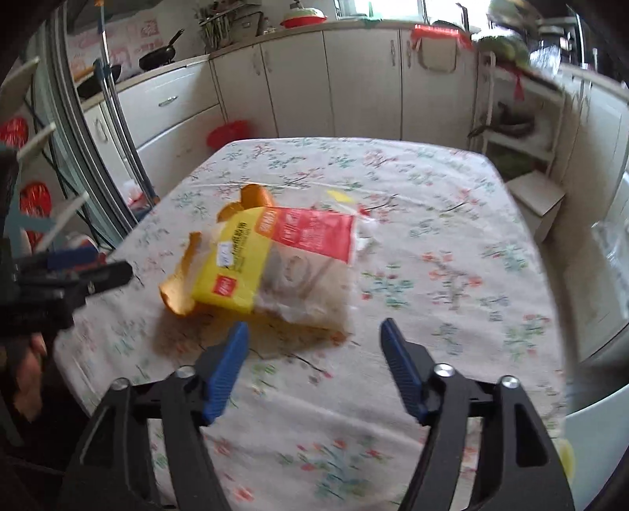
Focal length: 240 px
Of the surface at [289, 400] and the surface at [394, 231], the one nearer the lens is the surface at [289, 400].
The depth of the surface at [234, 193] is 0.30 m.
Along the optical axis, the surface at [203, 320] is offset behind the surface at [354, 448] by 0.07 m.
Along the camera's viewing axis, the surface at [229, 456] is 0.10 m out.
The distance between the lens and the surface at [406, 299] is 0.16 m.
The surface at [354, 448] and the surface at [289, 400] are 0.05 m apart.
